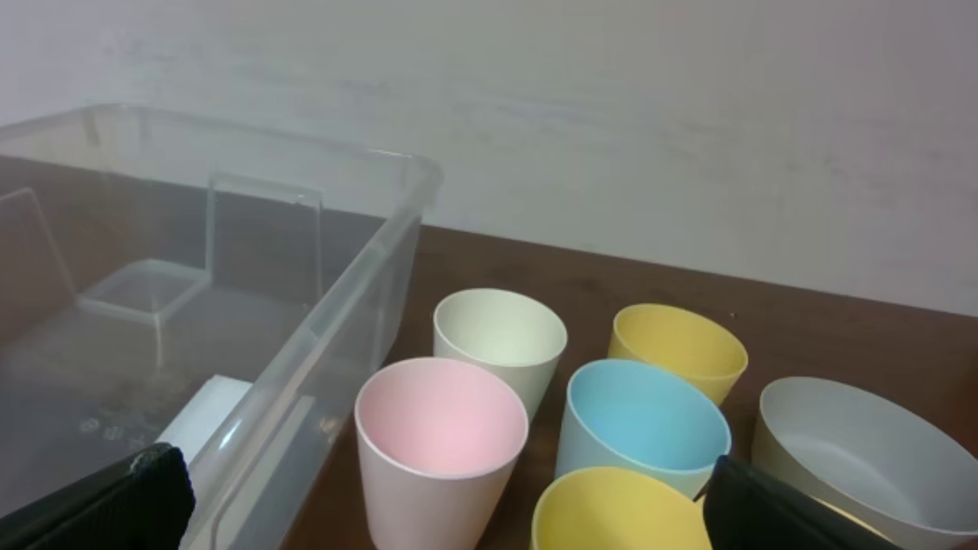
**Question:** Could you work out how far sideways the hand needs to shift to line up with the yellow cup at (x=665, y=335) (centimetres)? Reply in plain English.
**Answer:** Probably 14.5 centimetres to the right.

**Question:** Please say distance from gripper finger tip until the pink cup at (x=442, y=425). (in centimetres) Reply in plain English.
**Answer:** Estimated at 19.2 centimetres.

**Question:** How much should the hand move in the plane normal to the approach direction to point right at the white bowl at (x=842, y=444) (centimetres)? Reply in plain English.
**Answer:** Go 27.4 centimetres to the right and 17.2 centimetres down.

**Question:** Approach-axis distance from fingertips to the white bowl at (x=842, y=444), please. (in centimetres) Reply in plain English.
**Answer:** Estimated 22.2 centimetres.

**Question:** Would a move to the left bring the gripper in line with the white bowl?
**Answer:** no

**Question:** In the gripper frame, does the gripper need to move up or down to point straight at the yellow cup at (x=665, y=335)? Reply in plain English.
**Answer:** Go down.

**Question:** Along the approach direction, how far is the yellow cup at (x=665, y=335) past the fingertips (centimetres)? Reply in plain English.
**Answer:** I'd say 23.9 centimetres.

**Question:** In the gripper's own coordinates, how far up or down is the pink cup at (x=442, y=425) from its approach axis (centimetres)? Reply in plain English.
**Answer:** The up/down move of the end effector in its own frame that lines it up with the pink cup at (x=442, y=425) is 10.8 centimetres down.

